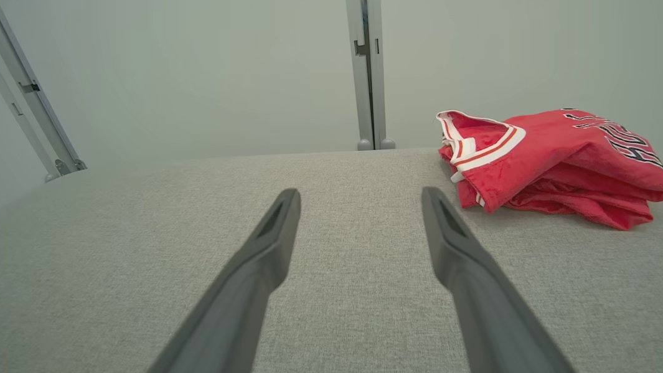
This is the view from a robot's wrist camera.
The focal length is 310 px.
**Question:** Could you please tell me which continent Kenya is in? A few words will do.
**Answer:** It's in Africa

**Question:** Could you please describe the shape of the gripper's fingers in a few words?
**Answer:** Long and tapered

**Question:** From the camera, how far is the spot at pixel x=63, y=329 in mm? Roughly is fine. Number only.
**Answer:** 274

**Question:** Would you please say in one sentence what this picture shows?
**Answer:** A two-fingered gripper is held over a grey fabric-like surface with a folded red jersey lying at the right, in front of pale panels with metal posts.

**Question:** Is the spot at pixel x=70, y=136 at less than 700 mm from the camera? (Y/N)
**Answer:** N.

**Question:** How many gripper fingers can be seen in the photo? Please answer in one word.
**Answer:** Two

**Question:** Identify whichever of the jersey at x=549, y=162 and the spot at pixel x=89, y=205 lies farther from the camera.
**Answer:** spot at pixel x=89, y=205

